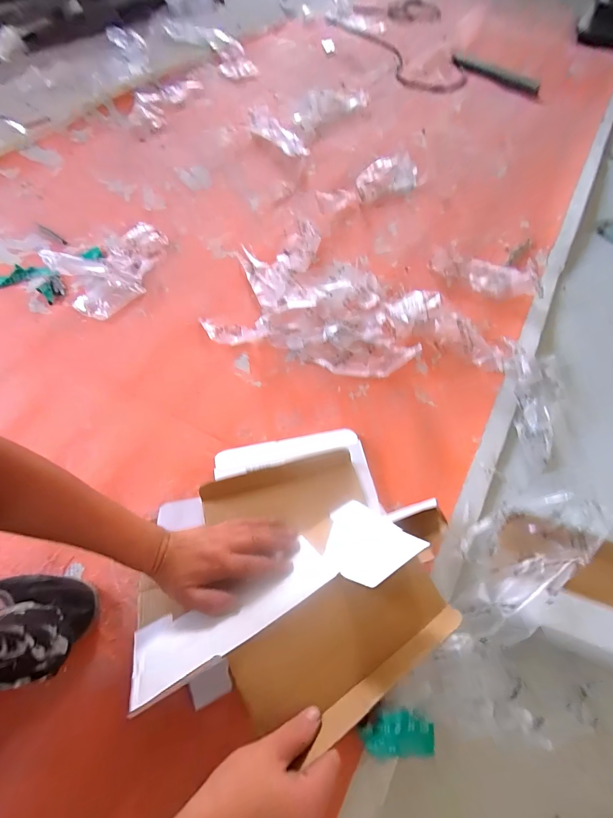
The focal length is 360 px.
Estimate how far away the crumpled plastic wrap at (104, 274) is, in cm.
69.0
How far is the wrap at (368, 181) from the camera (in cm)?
87.8
